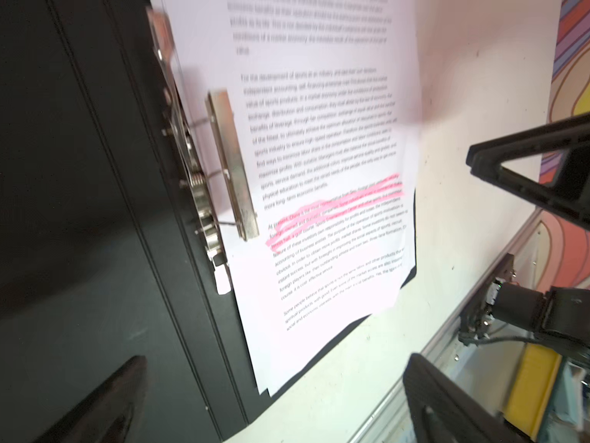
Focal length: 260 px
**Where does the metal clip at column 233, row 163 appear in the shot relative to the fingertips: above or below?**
above

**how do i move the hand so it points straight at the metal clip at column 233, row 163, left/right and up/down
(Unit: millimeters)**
left by 17; up by 57

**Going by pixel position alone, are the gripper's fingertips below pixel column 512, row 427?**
no

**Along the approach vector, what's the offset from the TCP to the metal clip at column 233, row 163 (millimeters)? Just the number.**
64

